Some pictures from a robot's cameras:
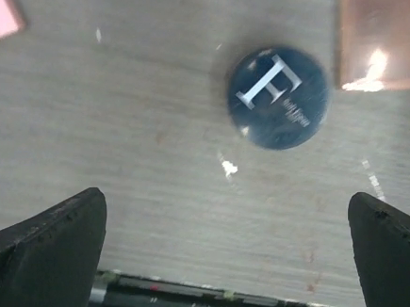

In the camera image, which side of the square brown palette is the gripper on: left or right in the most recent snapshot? left
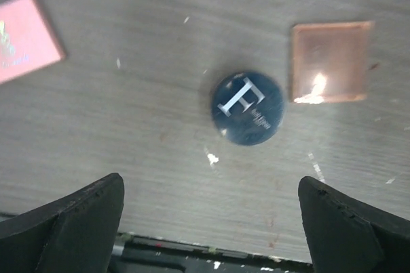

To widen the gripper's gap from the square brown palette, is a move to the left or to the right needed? left
